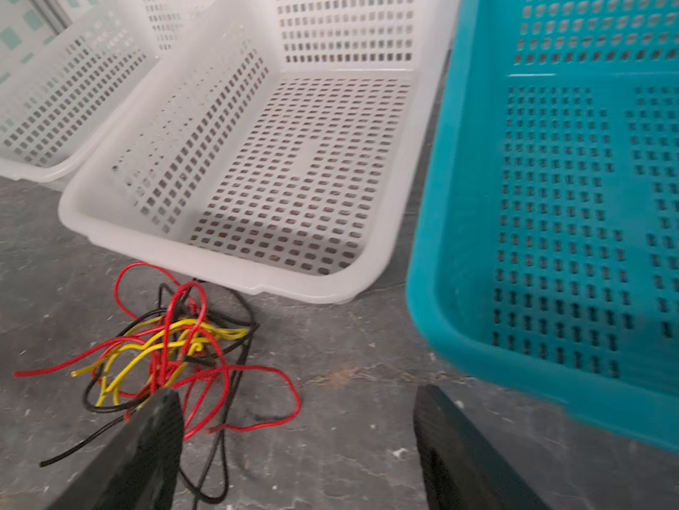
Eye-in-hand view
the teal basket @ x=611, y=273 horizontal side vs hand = Right.
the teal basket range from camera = 24.2 centimeters.
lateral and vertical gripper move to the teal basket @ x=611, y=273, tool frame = Right 21.2 centimeters; down 5.4 centimeters.
